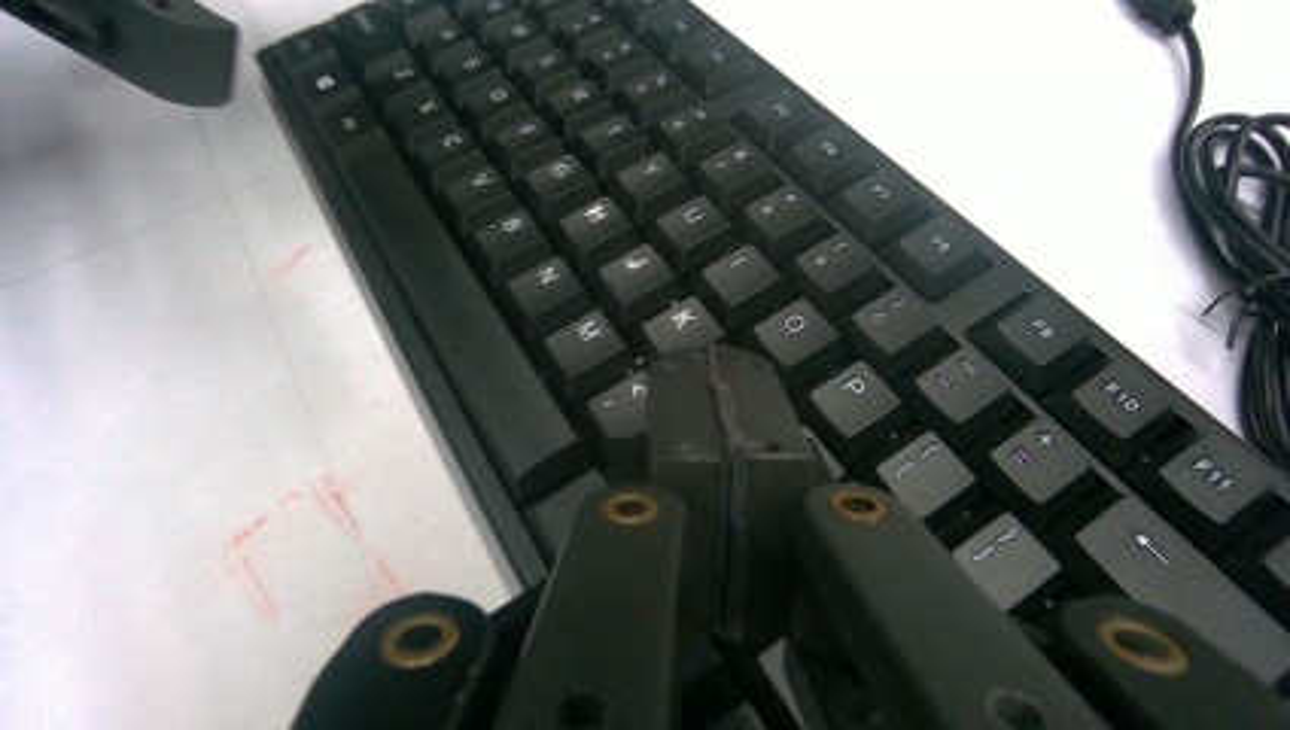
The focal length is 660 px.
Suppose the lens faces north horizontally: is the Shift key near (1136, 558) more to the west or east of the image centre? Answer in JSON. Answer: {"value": "east"}
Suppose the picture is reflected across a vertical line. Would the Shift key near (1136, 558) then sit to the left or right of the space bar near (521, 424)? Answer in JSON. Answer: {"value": "left"}
